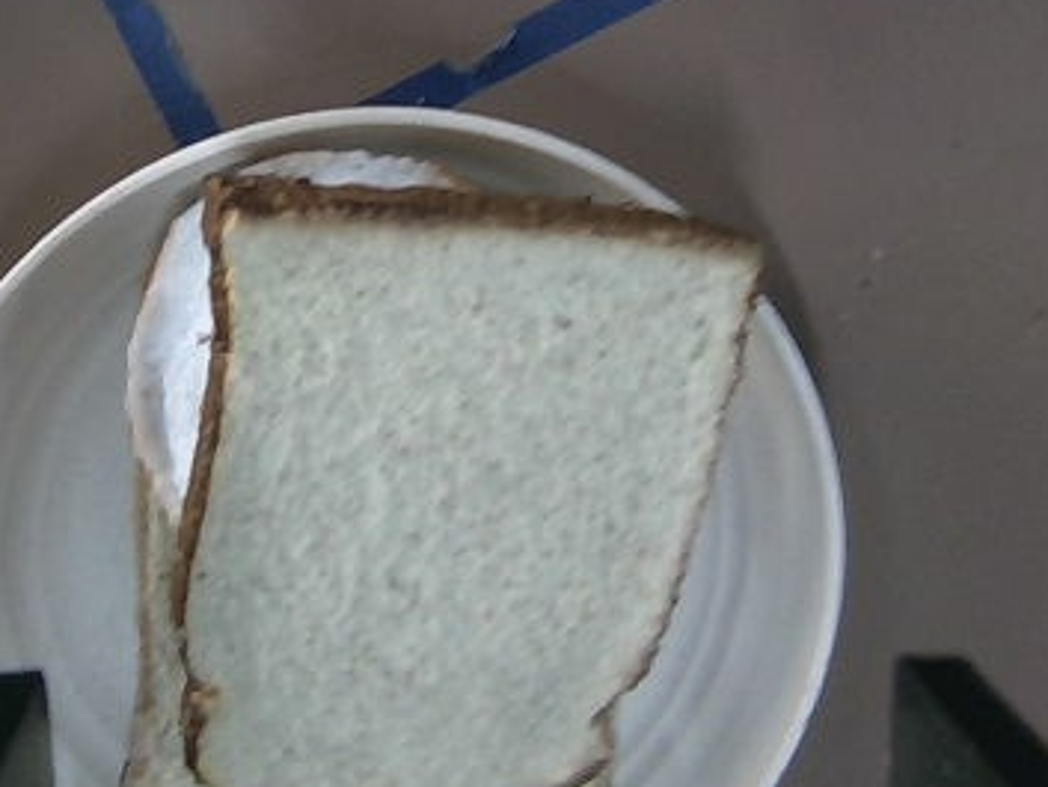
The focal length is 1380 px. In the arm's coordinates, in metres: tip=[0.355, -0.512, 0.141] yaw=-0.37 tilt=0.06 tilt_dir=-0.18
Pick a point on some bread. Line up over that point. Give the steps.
Bread: at (467, 390)
Where the gripper would land: (391, 452)
Gap right in the image ≈ 0.015 m
Gap up in the image ≈ 0.011 m
Image right, in the arm's axes = (cos(yaw), sin(yaw)) = (cos(-0.37), sin(-0.37)) = (0.932, -0.362)
Image up, in the arm's axes = (-sin(yaw), cos(yaw)) = (0.362, 0.932)
Move = gap right * image right + gap up * image up = 0.015 * (0.932, -0.362) + 0.011 * (0.362, 0.932) = (0.018, 0.005) m
New position = tip + move = (0.355, -0.512) + (0.018, 0.005) = (0.373, -0.507) m
Distance to move = sqrt(0.018^2 + 0.005^2) = 0.019 m
Lined up to begin with (within 0.02 m)? 0.019 < 0.02, so yes
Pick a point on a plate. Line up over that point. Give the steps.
Plate: at (7, 536)
Where the gripper would land: (391, 452)
Gap right in the image ≈ -0.079 m
Gap up in the image ≈ -0.025 m
Image right, in the arm's axes = (cos(yaw), sin(yaw)) = (cos(-0.37), sin(-0.37)) = (0.932, -0.362)
Image up, in the arm's axes = (-sin(yaw), cos(yaw)) = (0.362, 0.932)
Move = gap right * image right + gap up * image up = -0.079 * (0.932, -0.362) + (-0.025) * (0.362, 0.932) = (-0.083, 0.005) m
New position = tip + move = (0.355, -0.512) + (-0.083, 0.005) = (0.272, -0.507) m
Distance to move = sqrt((-0.083)^2 + 0.005^2) = 0.083 m
Lined up to begin with (within 0.02 m)? 0.083 >= 0.02, so no
